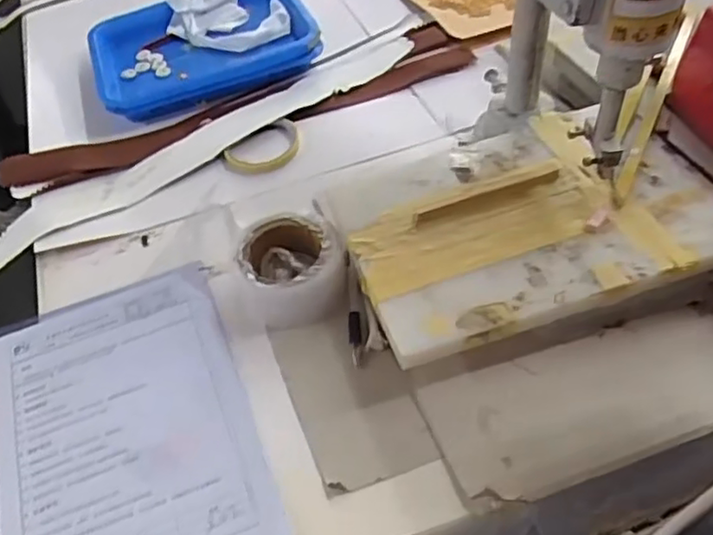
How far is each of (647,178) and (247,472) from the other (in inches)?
16.02

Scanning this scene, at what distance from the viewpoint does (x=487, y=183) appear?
1.925 ft

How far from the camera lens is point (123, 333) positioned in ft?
1.952

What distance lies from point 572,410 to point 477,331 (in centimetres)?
9.5

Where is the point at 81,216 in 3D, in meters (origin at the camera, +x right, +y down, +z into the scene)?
(-0.292, -0.054, 0.682)

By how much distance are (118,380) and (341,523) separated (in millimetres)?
232

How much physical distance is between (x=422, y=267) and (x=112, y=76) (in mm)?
511

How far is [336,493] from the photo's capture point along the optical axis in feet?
1.596

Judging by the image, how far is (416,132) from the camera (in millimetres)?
745

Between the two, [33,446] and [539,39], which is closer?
[33,446]

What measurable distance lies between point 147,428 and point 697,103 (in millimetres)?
542

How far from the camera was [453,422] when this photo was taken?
51.7 centimetres

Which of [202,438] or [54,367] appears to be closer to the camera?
[202,438]

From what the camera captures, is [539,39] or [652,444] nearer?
[652,444]

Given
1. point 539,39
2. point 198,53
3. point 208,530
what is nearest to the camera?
point 208,530

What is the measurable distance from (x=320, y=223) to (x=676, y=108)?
34.0 centimetres

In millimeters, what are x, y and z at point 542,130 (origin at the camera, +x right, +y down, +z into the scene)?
(171, -127, 633)

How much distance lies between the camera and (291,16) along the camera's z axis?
84.2 centimetres

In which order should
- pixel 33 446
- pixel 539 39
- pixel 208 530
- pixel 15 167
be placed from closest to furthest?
pixel 208 530 < pixel 33 446 < pixel 539 39 < pixel 15 167

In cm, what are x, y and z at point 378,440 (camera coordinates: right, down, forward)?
(1.6, 13.3, 51.5)

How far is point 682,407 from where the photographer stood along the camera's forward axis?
507 millimetres

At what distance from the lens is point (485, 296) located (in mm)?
519

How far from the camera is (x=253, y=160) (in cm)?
72.4
